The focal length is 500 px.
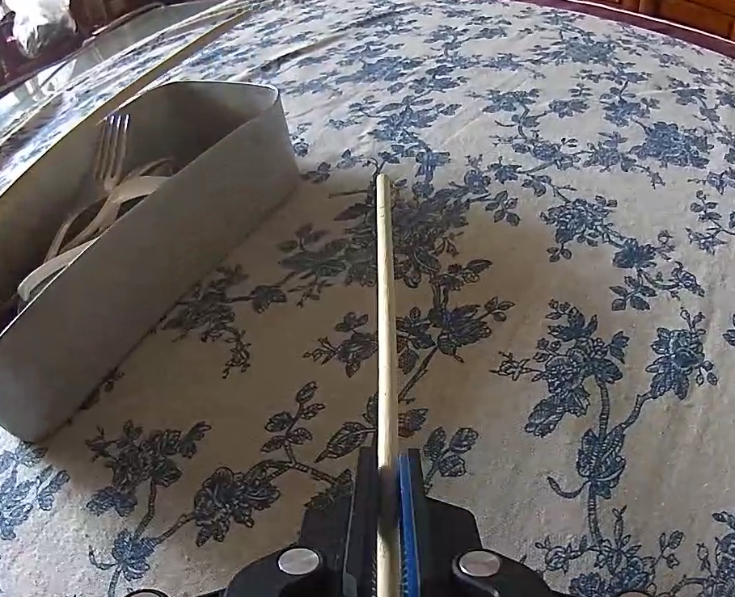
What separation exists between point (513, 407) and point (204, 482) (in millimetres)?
110

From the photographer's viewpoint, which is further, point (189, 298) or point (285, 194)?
point (285, 194)

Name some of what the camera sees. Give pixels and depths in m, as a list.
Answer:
- blue-flowered tablecloth [673, 281]: 0.191 m

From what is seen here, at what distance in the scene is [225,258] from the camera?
9.33 inches

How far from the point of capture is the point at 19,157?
41.6 cm

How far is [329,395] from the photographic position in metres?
0.176

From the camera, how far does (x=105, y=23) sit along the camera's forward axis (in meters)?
1.432

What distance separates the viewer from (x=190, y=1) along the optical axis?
1420 mm

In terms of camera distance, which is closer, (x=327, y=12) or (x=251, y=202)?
(x=251, y=202)

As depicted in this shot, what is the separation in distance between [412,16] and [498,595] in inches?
21.79

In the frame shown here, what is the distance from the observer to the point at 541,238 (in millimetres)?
219

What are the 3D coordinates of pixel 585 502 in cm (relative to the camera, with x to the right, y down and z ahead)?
(6.8, 6.3, 13.5)

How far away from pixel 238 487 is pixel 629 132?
0.985 feet

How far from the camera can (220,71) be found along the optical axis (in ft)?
1.449

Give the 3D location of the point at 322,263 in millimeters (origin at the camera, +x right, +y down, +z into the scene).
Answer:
(-20, -16, 224)

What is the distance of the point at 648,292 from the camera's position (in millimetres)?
189

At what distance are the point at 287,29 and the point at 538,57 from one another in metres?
0.294

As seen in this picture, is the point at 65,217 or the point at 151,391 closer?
the point at 151,391
